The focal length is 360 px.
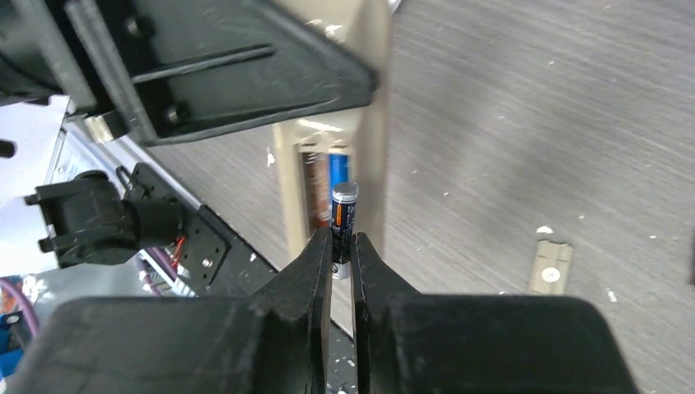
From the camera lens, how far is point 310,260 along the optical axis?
105 mm

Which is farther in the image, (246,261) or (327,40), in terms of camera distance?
(246,261)

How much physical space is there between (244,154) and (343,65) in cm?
32.3

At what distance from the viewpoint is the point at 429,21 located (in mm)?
316

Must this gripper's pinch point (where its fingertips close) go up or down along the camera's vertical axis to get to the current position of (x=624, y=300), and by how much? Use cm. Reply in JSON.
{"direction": "down", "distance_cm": 5.8}

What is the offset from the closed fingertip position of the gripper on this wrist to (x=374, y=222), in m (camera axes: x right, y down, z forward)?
(0.015, -0.006, 0.013)

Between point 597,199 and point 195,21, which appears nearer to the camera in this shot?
point 195,21

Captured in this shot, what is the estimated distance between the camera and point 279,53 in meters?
0.118

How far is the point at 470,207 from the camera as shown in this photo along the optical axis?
0.305m

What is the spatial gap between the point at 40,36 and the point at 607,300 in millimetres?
353

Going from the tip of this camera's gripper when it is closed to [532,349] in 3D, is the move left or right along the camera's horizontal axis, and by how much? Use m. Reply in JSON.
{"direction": "right", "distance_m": 0.019}

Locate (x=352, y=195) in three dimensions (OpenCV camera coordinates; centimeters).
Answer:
(0.1, -0.1, 13.2)

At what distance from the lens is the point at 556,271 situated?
10.87 inches

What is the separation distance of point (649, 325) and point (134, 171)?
1.916 feet

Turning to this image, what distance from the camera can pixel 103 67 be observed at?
4.51 inches

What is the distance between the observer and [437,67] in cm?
31.4

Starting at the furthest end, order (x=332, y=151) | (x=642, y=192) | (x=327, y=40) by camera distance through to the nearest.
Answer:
(x=642, y=192), (x=332, y=151), (x=327, y=40)

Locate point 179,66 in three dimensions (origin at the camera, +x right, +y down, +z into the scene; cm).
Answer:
(-5.7, -4.4, 11.8)

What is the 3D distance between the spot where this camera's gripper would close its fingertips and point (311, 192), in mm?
25

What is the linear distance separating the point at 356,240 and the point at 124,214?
0.344 meters

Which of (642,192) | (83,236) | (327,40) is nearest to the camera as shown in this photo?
(327,40)

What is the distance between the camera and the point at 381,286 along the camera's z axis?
0.086m

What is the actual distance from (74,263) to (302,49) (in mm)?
371

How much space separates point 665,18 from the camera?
24.4 centimetres

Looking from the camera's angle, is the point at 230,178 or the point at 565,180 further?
the point at 230,178

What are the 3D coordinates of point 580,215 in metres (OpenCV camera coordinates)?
(0.177, 0.013, 0.269)

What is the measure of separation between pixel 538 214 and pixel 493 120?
3.35 inches
